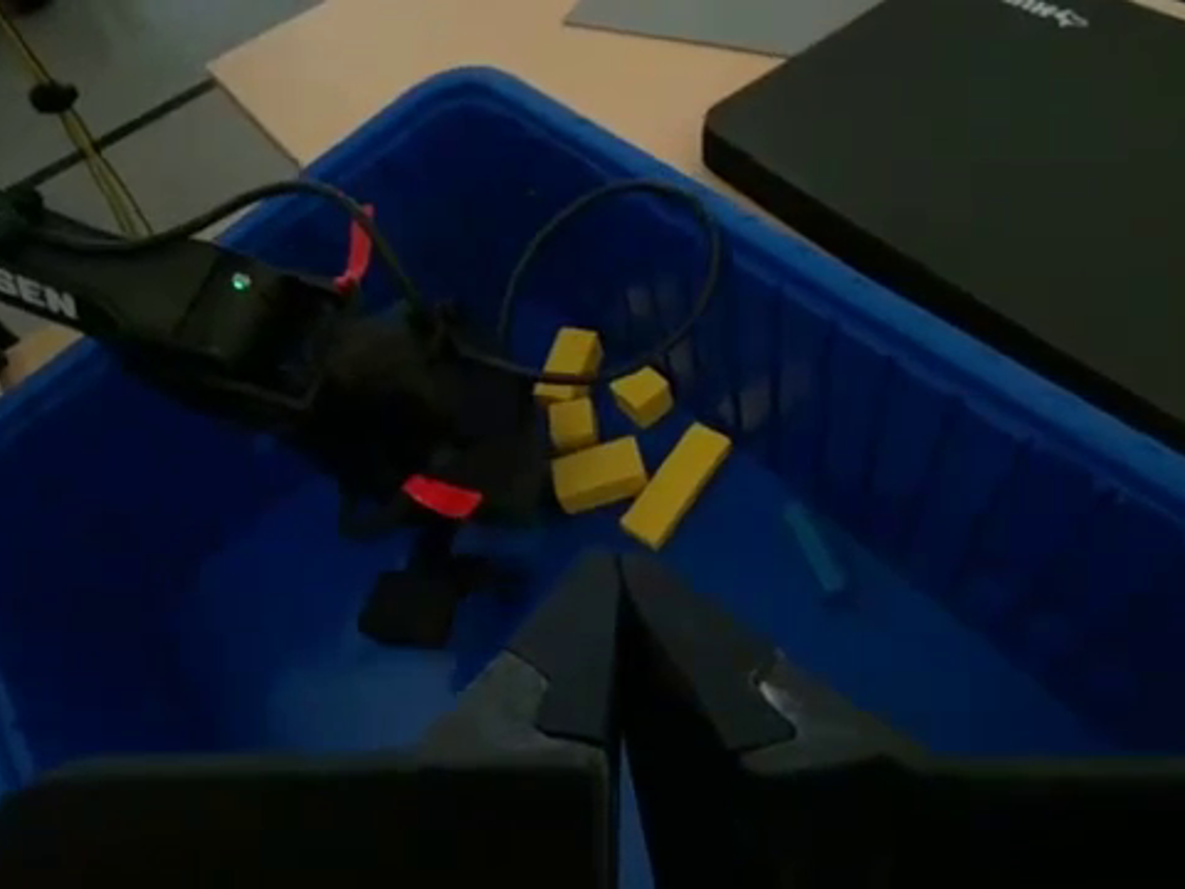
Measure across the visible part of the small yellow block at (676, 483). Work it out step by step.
Physical size ≈ 9.0 cm
Endpoints: (637, 538), (715, 432)
Size in pixels = √((715 − 637)² + (538 − 432)²) = 132 px
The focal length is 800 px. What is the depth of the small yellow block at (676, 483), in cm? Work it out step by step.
Distance from the camera = focal length × physical size ÷ size in pixels = 800 × 9.0 ÷ 132 = 54.5 cm
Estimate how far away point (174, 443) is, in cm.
52.2
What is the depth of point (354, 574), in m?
0.569
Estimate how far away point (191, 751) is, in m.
0.487
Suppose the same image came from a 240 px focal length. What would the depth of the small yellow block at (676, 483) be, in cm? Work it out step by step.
Distance from the camera = focal length × physical size ÷ size in pixels = 240 × 9.0 ÷ 132 = 16.4 cm
